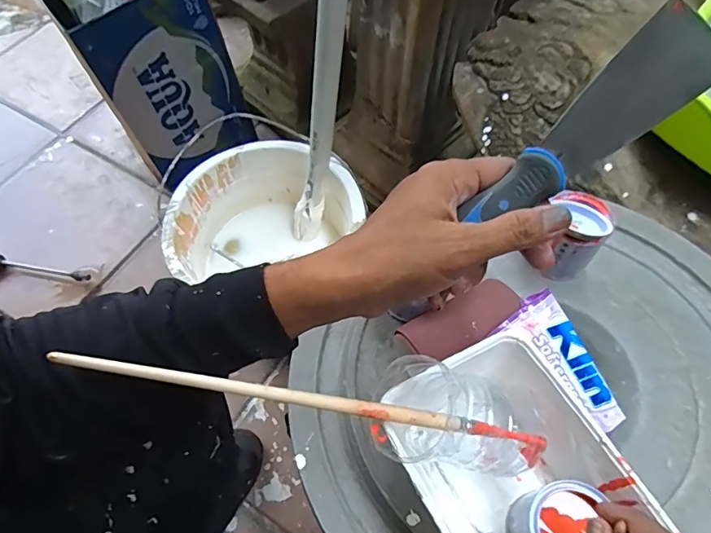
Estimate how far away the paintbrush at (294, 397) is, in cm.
29.9
